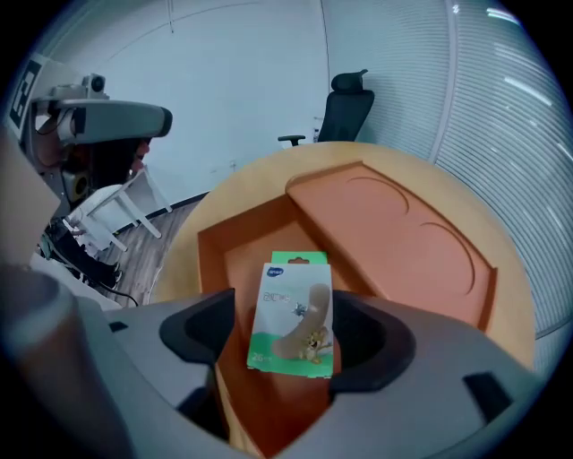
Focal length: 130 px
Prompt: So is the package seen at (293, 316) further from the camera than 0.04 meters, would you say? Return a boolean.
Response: True

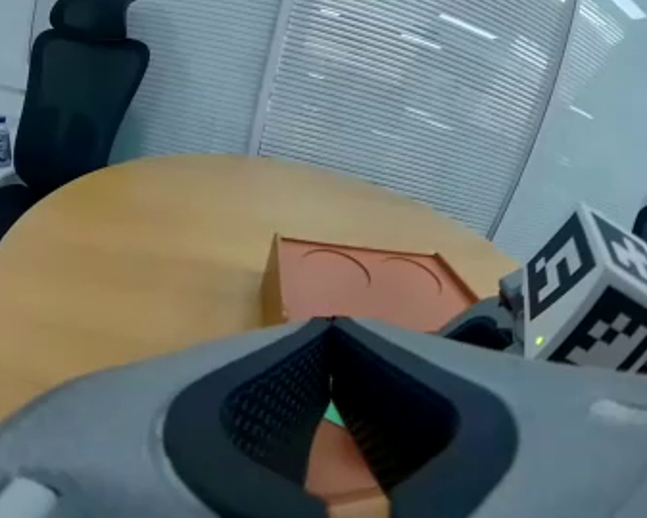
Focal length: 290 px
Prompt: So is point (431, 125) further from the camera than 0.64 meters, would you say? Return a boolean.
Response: True

